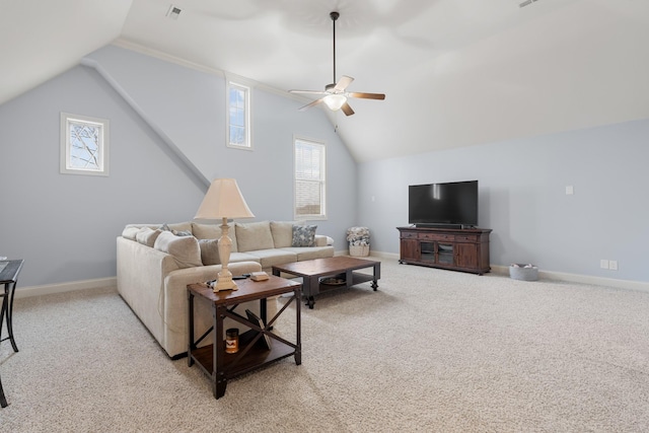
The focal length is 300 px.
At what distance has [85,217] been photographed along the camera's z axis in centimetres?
420

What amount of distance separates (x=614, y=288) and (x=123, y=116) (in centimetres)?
738

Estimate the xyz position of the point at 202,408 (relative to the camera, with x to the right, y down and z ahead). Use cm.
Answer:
(-68, 106, 169)

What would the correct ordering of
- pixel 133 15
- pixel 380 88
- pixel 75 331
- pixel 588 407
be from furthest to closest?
pixel 380 88 > pixel 133 15 > pixel 75 331 > pixel 588 407

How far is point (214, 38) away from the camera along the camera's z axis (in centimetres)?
414

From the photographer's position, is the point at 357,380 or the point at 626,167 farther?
the point at 626,167

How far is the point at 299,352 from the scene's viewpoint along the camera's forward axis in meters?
2.15

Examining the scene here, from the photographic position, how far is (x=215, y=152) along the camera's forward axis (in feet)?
17.0

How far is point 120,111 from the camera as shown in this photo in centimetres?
446

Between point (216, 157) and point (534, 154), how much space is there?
529cm

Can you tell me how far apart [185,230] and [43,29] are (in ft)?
8.35

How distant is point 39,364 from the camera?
2.17 m

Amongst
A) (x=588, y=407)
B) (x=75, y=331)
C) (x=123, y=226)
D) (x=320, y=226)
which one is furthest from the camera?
(x=320, y=226)

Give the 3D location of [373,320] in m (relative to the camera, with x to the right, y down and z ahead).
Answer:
(0.48, 1.03, 3.00)

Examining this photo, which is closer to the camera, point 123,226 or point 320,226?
point 123,226

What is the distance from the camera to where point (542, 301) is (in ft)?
11.9

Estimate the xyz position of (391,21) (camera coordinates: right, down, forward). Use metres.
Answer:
(0.82, -2.35, 3.68)

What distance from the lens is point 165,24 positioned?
3861mm

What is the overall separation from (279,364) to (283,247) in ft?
10.0

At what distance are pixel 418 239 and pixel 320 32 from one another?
154 inches

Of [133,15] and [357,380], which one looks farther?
[133,15]

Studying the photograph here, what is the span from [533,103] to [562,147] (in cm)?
82

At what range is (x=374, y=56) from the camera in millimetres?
4539
